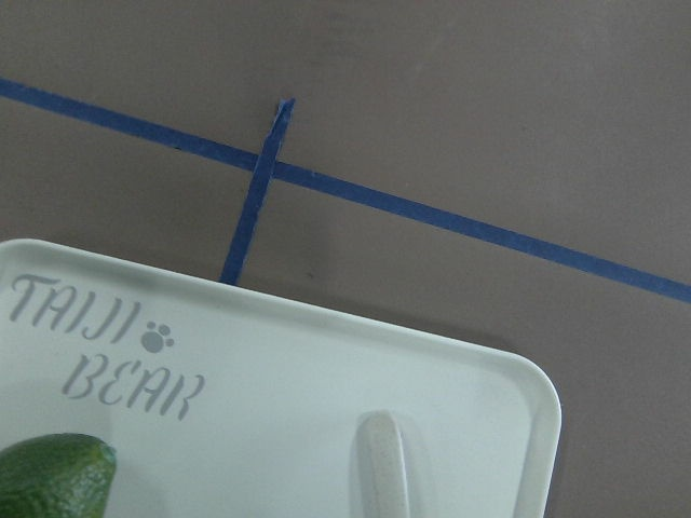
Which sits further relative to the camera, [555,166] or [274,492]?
[555,166]

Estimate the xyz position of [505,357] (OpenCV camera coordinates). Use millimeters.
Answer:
(85, 51, 267)

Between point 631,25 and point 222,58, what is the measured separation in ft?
0.789

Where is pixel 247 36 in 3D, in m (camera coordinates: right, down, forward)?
(-0.054, -0.124, 0.275)

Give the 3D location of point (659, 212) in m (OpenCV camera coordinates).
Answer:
(0.181, -0.029, 0.290)

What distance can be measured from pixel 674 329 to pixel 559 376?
0.074 m

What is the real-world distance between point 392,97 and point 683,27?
0.188 metres

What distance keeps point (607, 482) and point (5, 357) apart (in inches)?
12.44

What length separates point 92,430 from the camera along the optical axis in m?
0.240

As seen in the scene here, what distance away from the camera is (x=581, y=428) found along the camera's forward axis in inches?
10.79

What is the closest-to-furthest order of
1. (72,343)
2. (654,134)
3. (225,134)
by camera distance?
1. (72,343)
2. (225,134)
3. (654,134)

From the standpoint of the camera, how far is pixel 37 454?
20.7 cm

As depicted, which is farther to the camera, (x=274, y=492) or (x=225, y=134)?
(x=225, y=134)

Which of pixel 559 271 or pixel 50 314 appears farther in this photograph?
pixel 559 271

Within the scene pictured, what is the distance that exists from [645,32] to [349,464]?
30.2cm

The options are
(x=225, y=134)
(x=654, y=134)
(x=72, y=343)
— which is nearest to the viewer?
(x=72, y=343)

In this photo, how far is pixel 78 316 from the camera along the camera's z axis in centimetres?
24.6

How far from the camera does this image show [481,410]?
0.866 ft

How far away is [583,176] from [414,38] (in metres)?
0.124

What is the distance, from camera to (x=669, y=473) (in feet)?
0.910

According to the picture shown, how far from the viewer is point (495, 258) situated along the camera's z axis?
10.92 inches

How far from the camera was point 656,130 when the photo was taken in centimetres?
29.4

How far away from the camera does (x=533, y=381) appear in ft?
0.884
